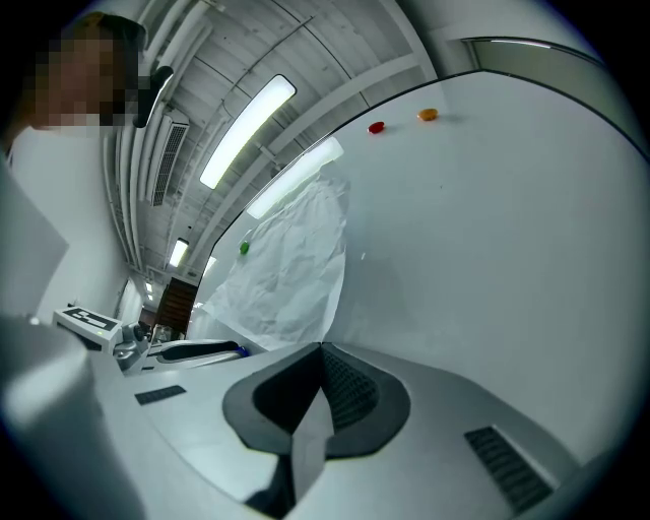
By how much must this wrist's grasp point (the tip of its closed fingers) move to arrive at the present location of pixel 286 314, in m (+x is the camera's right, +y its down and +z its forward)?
(-0.030, 0.001, 0.039)

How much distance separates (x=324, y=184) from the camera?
207mm

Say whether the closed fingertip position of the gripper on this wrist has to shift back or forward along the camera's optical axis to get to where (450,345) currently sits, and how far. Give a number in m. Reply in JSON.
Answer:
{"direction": "back", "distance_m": 0.048}

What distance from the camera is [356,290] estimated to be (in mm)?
107

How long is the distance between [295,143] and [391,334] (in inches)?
64.82

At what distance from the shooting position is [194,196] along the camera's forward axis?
1.51 metres

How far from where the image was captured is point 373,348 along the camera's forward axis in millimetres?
83

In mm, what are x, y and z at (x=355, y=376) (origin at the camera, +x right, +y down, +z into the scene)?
(17, 63, 71)

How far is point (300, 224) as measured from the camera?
0.19 metres

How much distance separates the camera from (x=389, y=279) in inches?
3.80

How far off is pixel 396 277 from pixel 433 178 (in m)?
0.09

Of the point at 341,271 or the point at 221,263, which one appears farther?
the point at 221,263

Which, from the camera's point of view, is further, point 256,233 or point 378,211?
point 256,233

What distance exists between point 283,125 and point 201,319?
1526 mm

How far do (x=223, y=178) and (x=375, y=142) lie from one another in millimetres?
1839

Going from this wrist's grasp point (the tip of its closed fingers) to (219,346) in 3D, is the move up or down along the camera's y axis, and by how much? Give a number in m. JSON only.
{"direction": "down", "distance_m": 0.052}

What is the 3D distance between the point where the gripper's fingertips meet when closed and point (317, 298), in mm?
35

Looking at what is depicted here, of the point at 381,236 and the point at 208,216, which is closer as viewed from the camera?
the point at 381,236

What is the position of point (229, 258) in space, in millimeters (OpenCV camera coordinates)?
(-255, -5, 372)

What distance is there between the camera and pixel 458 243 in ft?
0.25

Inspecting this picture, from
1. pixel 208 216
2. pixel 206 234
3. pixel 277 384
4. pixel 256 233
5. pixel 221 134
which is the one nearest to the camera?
pixel 277 384

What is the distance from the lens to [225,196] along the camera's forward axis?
62.31 inches

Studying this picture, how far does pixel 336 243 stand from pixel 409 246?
0.223ft

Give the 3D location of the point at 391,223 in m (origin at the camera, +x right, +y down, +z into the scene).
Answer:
(0.053, -0.029, 0.114)

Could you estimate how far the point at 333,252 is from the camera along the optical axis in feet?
0.47

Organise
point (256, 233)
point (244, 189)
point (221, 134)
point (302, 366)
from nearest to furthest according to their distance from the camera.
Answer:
point (302, 366) < point (256, 233) < point (221, 134) < point (244, 189)

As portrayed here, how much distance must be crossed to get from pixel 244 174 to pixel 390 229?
1.79 metres
